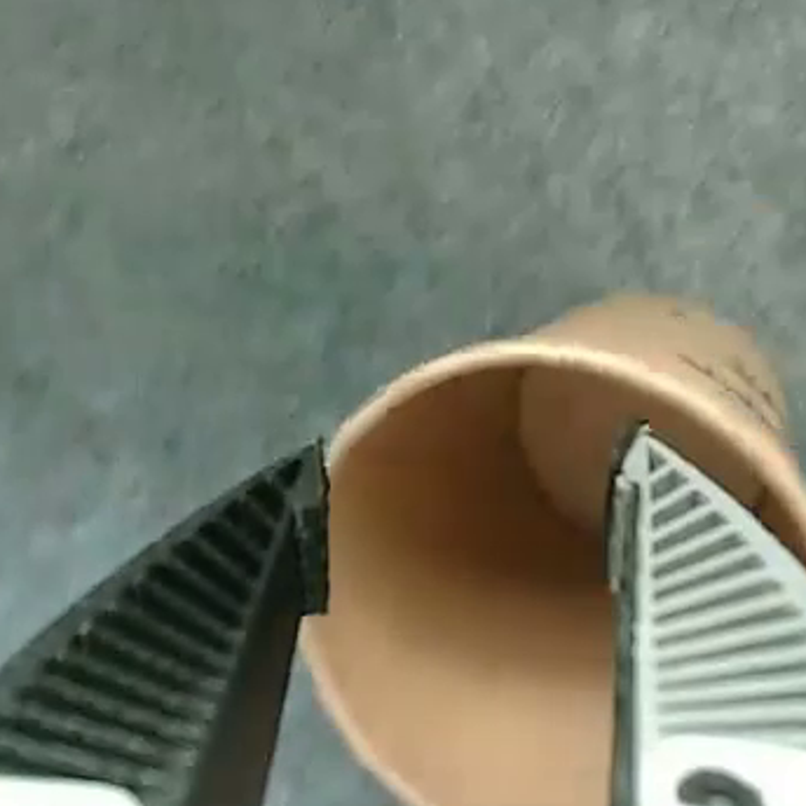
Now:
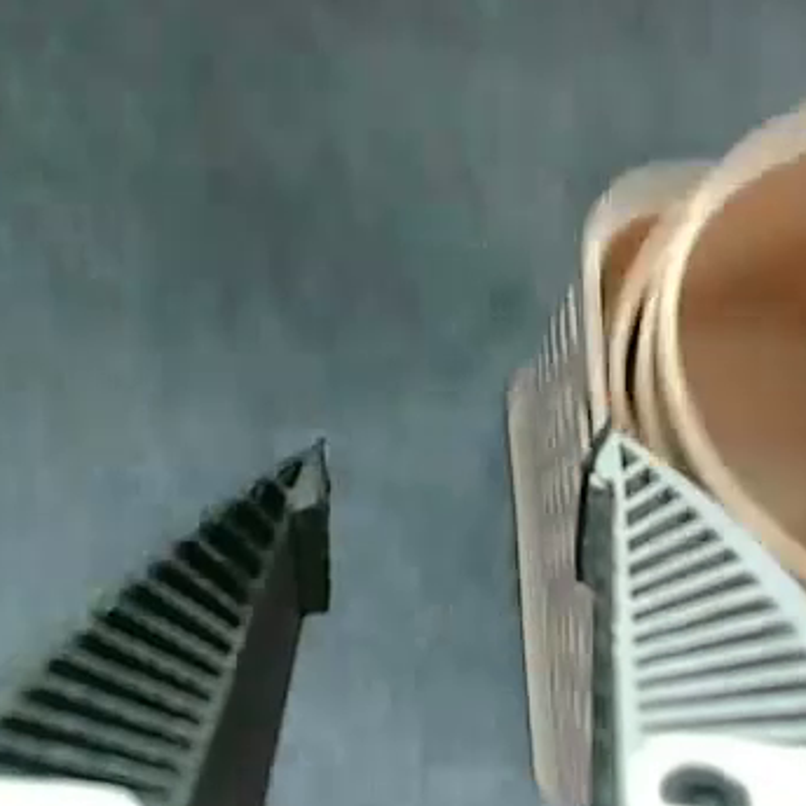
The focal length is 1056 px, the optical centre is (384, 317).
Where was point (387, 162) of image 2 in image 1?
[503, 134]
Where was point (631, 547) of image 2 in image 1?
on the gripper
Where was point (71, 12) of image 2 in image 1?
out of view
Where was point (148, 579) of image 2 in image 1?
on the gripper
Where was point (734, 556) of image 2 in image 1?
on the gripper
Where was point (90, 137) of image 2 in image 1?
[44, 117]
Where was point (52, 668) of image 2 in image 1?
on the gripper
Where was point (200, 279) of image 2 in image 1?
[223, 343]
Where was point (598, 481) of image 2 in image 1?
on the gripper
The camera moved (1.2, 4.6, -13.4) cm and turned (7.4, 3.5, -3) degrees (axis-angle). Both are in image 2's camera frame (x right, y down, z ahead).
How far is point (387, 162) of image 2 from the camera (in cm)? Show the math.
Match in image 1: (503, 134)
Lens distortion: small
With the camera's turn undone = (503, 134) rotated by (-7.4, -3.5, 3) degrees = (443, 277)
Parallax in y = 277 - 162 = 115 px
Pixels from centre = 277 - 317 = -40 px
Depth = (focal length * move down - pixels from centre * move ahead) / parallax = (1056 * 4.6 - (-40) * (-13.4)) / 115 = (4857.6 - 536) / 115 = 4321.6 / 115 = 37.6 cm
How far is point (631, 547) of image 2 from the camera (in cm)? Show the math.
Match in image 1: it moves with the camera, so can't triangulate
Depth by eye: about 10.7 cm
